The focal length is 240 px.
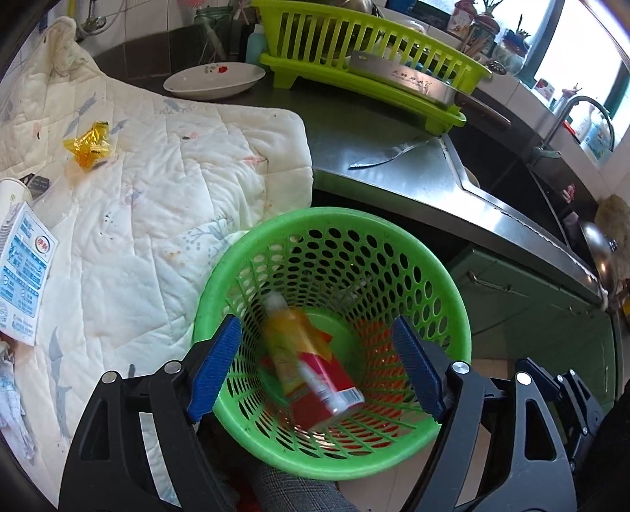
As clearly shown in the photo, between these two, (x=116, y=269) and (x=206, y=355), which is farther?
(x=116, y=269)

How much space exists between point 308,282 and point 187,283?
205mm

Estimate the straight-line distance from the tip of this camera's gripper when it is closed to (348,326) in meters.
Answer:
0.30

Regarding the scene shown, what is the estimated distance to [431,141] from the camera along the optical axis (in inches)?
14.58

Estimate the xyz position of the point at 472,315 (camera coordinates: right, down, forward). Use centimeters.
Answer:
(37.0, 14.5, 47.9)

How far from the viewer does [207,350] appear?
80mm

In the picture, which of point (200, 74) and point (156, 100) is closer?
point (156, 100)

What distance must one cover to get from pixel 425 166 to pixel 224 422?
38.3 centimetres

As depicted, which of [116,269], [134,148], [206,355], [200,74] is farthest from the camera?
[200,74]

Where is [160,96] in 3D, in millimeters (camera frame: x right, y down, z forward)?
(-246, -247, 261)

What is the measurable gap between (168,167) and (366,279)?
0.931 feet

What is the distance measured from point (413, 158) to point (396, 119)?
127 mm

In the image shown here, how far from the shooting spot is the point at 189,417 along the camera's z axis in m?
0.05

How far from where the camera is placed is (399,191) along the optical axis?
26.6 cm

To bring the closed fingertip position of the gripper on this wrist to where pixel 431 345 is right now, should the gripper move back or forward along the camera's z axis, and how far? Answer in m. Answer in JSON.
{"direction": "back", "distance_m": 0.043}

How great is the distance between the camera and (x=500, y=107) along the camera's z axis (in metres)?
0.48

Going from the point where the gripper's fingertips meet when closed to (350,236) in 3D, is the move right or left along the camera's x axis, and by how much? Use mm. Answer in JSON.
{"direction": "right", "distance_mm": 39}

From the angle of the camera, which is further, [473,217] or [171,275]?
[473,217]

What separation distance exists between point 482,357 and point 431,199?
2.801 feet

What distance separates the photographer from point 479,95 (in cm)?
47.7

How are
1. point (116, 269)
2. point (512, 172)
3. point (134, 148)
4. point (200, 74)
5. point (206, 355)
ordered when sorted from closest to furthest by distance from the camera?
point (206, 355)
point (116, 269)
point (134, 148)
point (200, 74)
point (512, 172)

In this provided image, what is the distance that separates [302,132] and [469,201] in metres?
0.25

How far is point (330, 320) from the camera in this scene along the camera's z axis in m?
0.41

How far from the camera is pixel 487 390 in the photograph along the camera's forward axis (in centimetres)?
6.0

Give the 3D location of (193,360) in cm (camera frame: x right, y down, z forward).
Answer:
(-4.5, 3.8, 7.4)

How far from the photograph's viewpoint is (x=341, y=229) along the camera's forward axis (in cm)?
27.0

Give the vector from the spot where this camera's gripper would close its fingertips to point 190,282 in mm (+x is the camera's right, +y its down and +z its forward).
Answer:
(-93, -14, 31)
